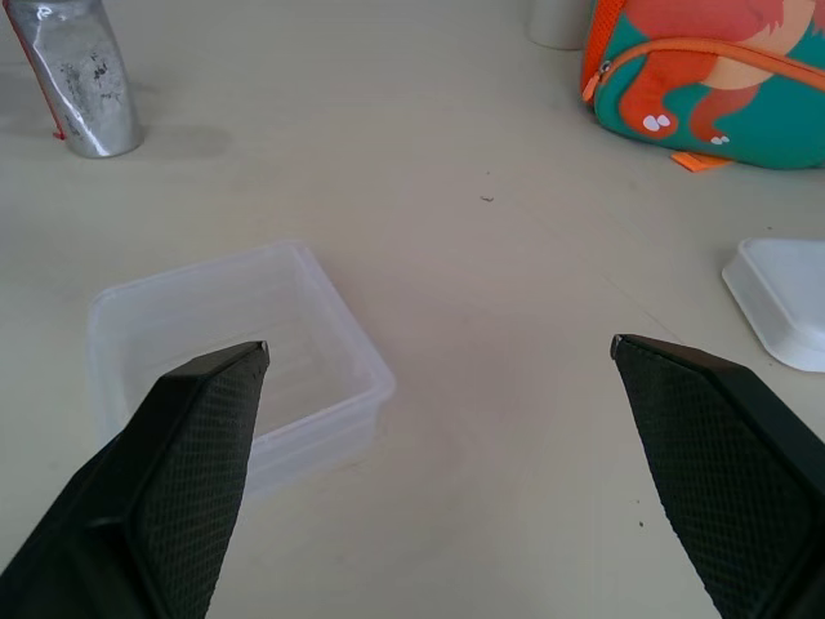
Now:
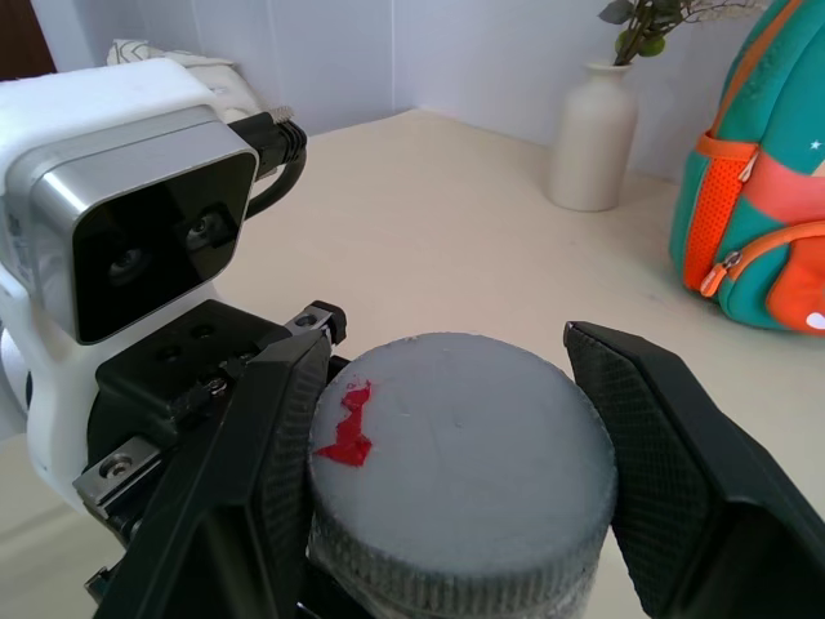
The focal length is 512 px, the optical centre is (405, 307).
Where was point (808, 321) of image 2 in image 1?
[644, 123]
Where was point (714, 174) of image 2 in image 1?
out of view
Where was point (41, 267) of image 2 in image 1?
out of view
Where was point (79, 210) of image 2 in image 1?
out of view
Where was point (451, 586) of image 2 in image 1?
out of view
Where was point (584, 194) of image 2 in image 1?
[550, 29]
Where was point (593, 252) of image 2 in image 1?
[531, 71]
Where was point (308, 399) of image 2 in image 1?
on the gripper
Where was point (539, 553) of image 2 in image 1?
out of view
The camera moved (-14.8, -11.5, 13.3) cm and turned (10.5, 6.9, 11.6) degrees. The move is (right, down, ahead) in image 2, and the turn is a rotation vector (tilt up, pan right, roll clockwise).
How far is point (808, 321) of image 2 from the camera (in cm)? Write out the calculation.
In image 1: (644, 123)
Lens distortion: small
Without the rotation = (644, 123) rotated by (-10.5, -6.9, -11.6) degrees = (534, 195)
Disparity in x = 534 - 808 = -274 px
Pixels from centre = 534 - 405 = 129 px
Depth = (focal length * move right - pixels from centre * move ahead) / disparity = (512 * (-14.8) - 129 * 13.3) / (-274) = (-7577.6 - 1715.7) / (-274) = -9293.3 / (-274) = 33.9 cm
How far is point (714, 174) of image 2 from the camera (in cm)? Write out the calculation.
In image 1: out of view, so can't triangulate
Estimated depth ~ 35.1 cm
